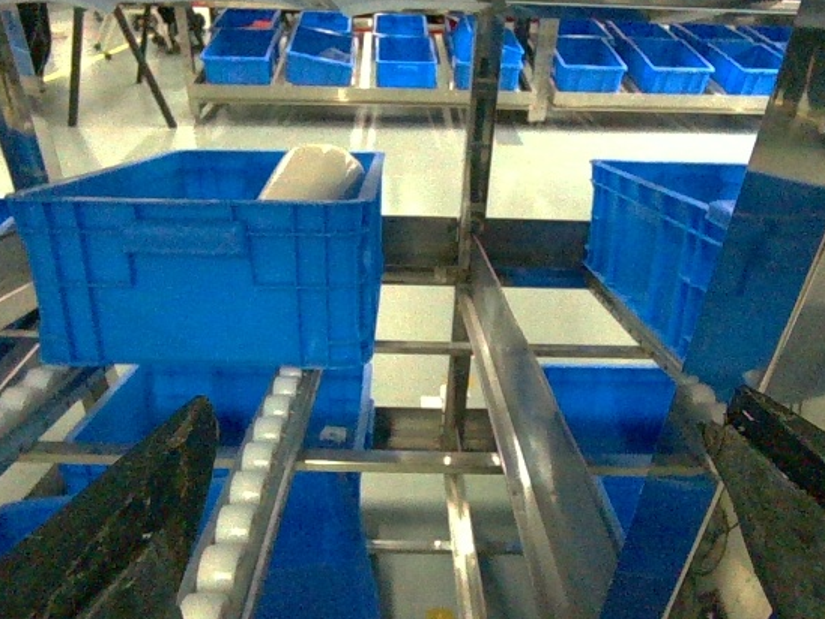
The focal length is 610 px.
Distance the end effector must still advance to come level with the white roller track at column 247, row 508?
roughly 19.7 cm
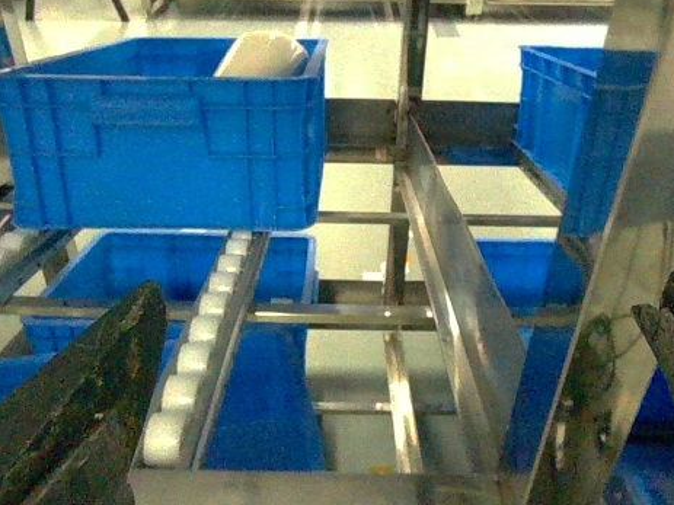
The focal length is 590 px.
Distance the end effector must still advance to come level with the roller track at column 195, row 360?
roughly 22.2 cm
